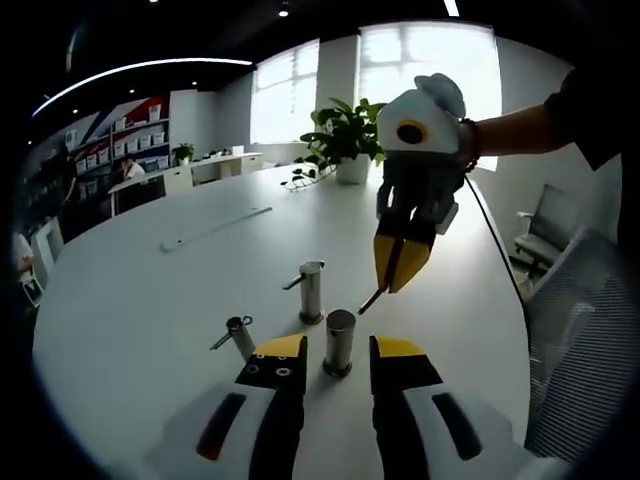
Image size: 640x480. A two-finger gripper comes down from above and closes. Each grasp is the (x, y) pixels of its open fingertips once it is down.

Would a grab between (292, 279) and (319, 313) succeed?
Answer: Yes

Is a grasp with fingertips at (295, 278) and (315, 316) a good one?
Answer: Yes

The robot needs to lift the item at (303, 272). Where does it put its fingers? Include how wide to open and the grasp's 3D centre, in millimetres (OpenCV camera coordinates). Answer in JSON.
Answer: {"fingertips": [[278, 308], [330, 283]], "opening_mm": 62, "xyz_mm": [-27, 50, 200]}

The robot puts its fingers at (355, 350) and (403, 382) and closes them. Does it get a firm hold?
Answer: No

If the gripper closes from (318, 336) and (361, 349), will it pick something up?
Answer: Yes

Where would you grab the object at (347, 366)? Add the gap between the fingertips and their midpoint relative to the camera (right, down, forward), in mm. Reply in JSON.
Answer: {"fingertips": [[311, 341], [366, 347]], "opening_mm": 43, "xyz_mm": [4, 78, 150]}

